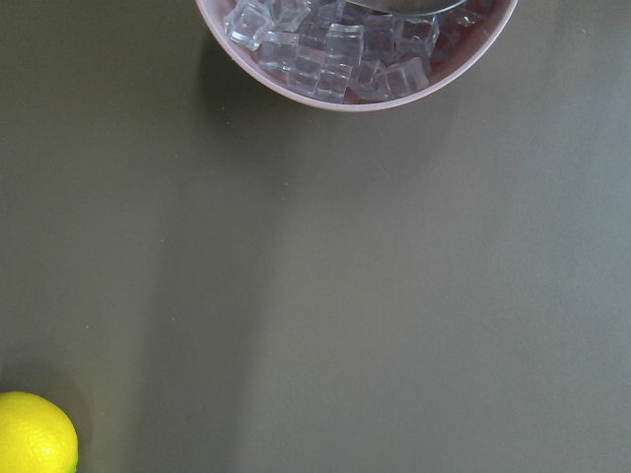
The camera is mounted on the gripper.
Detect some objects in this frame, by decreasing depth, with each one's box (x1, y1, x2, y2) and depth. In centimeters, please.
1. yellow lemon: [0, 391, 78, 473]; 33.7 cm
2. clear ice cube: [288, 46, 325, 97]; 31.2 cm
3. clear ice cube: [316, 64, 352, 103]; 31.1 cm
4. clear ice cube: [258, 32, 299, 72]; 31.0 cm
5. clear ice cube: [297, 23, 327, 50]; 30.8 cm
6. clear ice cube: [349, 60, 387, 101]; 30.8 cm
7. clear ice cube: [325, 24, 364, 66]; 30.6 cm
8. clear ice cube: [363, 15, 394, 62]; 30.1 cm
9. clear ice cube: [225, 0, 273, 50]; 29.8 cm
10. clear ice cube: [377, 57, 429, 99]; 29.6 cm
11. clear ice cube: [395, 16, 440, 58]; 29.5 cm
12. pink bowl: [196, 0, 519, 111]; 28.3 cm

